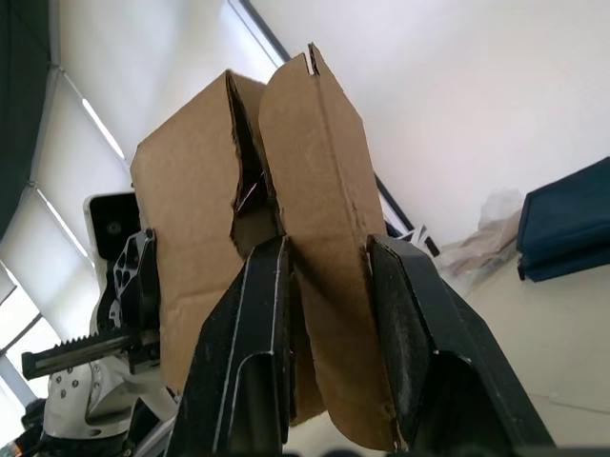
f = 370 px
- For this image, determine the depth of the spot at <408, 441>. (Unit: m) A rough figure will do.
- 0.07 m.
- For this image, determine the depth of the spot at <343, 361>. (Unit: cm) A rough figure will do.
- 9 cm.
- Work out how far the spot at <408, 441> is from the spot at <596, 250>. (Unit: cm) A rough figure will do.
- 49 cm.
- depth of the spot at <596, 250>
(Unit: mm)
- 433 mm.
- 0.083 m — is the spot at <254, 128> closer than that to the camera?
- No.
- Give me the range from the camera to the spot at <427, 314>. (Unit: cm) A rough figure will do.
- 6 cm.
